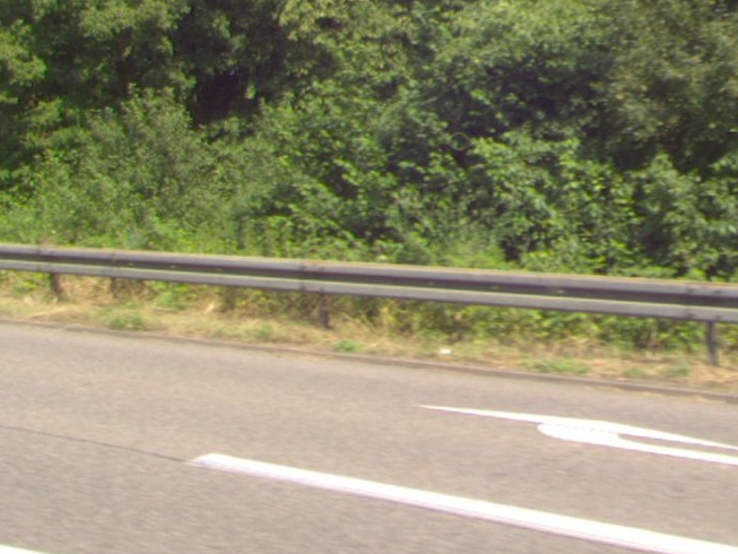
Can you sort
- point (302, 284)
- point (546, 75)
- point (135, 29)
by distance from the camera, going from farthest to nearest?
point (135, 29), point (546, 75), point (302, 284)

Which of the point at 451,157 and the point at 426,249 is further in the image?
the point at 451,157

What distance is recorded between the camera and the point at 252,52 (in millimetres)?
29931

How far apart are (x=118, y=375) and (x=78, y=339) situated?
2388mm

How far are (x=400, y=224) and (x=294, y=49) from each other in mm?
17534

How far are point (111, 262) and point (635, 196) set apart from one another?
6.40m

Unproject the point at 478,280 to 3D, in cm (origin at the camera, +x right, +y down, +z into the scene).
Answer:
(99, 2, 996)

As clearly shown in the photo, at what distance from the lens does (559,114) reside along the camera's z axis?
1422 cm

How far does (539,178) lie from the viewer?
13.7 metres

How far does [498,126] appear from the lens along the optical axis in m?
14.4

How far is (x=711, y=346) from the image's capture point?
892cm

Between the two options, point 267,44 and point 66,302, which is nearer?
point 66,302

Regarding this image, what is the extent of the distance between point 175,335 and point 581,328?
4121 millimetres

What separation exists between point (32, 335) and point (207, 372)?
312 centimetres

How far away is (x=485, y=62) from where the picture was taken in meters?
14.5

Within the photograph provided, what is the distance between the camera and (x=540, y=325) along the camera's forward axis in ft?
34.8

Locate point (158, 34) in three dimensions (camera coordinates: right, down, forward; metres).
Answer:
(-5.21, -5.84, 27.91)

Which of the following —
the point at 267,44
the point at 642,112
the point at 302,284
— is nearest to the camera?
the point at 302,284

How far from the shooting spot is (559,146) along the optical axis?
13.6m

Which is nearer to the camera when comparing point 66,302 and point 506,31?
point 66,302

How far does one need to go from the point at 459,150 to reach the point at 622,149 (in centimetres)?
239

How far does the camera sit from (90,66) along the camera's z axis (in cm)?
2700

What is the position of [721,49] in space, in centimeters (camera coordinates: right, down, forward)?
(461, -285, 1393)
